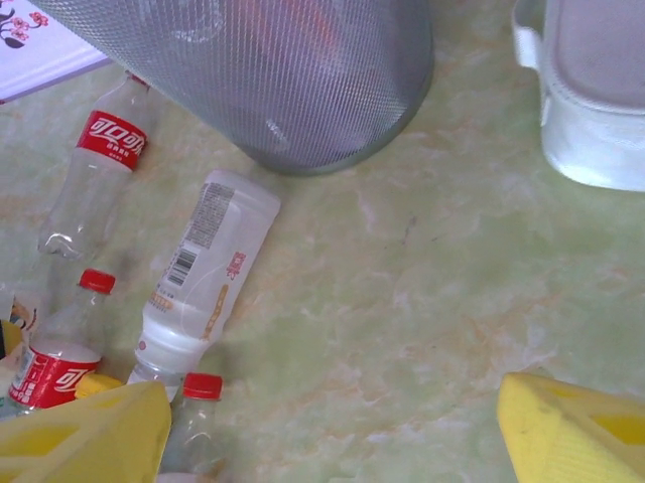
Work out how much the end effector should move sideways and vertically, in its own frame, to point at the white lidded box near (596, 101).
Shift 13.8 cm right and 5.4 cm up.
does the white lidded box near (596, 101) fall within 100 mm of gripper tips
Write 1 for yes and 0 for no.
0
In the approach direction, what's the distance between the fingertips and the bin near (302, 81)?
Estimated 18.2 cm.
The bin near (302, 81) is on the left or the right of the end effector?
Left.
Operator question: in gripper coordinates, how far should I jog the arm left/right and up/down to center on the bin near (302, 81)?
You'd move 1.5 cm left and 6.2 cm up.
